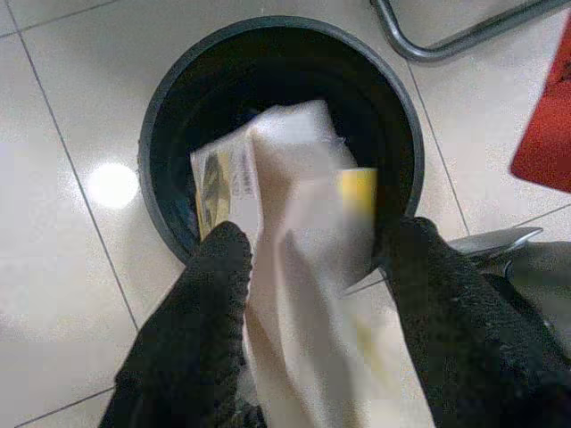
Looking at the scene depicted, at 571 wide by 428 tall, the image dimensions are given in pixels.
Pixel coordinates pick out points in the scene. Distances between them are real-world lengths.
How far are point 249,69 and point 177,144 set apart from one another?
108 millimetres

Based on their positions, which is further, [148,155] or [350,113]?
[350,113]

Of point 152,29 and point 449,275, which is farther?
point 152,29

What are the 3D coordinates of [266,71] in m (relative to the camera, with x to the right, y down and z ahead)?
(-0.025, -0.153, 0.383)

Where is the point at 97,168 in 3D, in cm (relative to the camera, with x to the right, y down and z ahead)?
(-29.8, -7.0, 54.9)

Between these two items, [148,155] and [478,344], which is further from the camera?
[148,155]

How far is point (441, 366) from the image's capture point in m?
0.067

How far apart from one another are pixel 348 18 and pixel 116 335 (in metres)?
0.629

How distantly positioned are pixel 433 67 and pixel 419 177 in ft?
1.174

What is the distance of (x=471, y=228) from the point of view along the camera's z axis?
617mm

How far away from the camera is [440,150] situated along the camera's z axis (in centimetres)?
60.6

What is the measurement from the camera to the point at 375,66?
326 mm

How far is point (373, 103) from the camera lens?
37.2 cm

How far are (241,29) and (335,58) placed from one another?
0.097m

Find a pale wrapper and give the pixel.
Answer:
(295,267)

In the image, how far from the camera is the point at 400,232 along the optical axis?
9.5 cm

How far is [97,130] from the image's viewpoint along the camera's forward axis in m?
0.548

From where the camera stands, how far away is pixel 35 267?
54.0 cm
